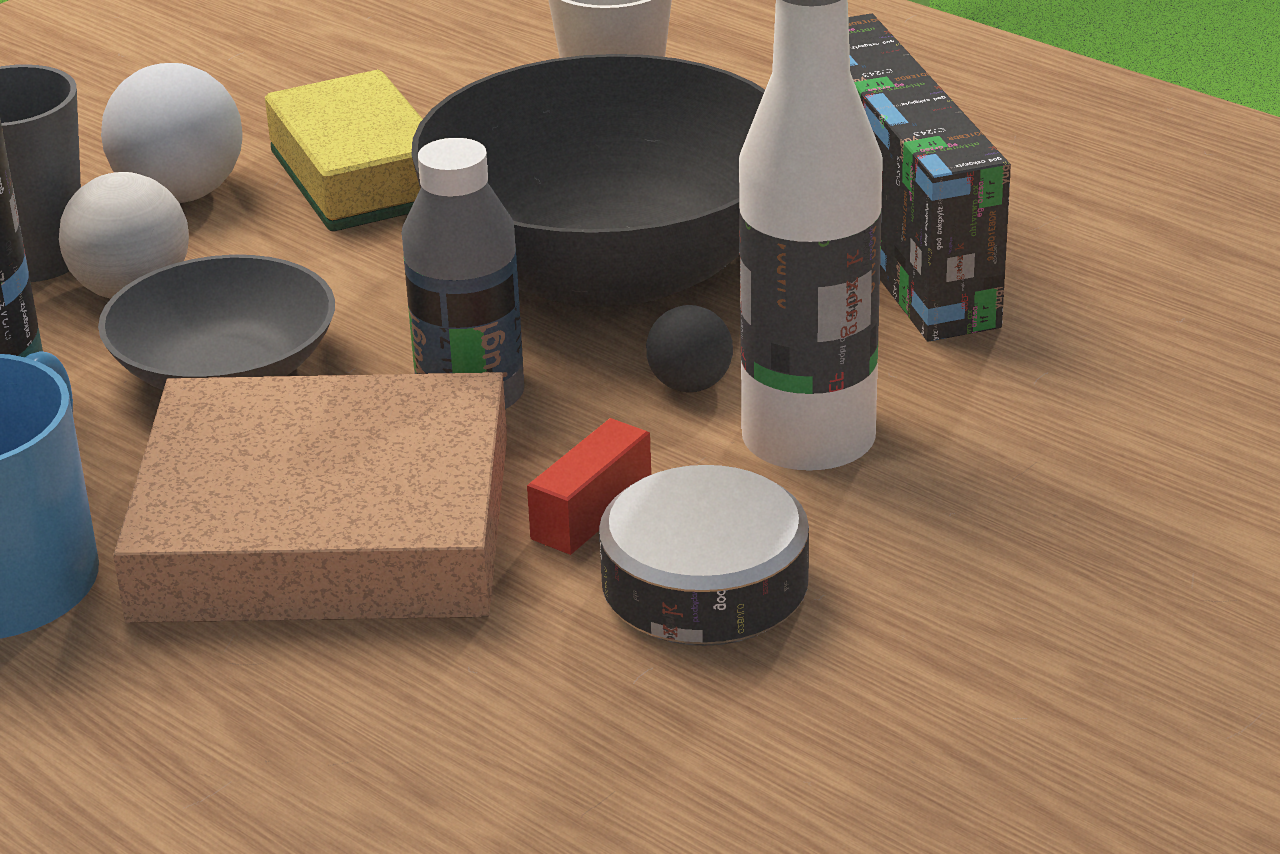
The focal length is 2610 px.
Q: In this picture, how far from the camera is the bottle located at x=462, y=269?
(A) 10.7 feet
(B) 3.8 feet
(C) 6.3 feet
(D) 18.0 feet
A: B
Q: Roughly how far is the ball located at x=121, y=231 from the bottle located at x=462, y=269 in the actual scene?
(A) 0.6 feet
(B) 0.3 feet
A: A
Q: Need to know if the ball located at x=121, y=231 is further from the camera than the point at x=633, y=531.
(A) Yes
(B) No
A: A
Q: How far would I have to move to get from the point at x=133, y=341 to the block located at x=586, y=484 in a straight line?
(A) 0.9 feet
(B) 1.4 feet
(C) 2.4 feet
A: A
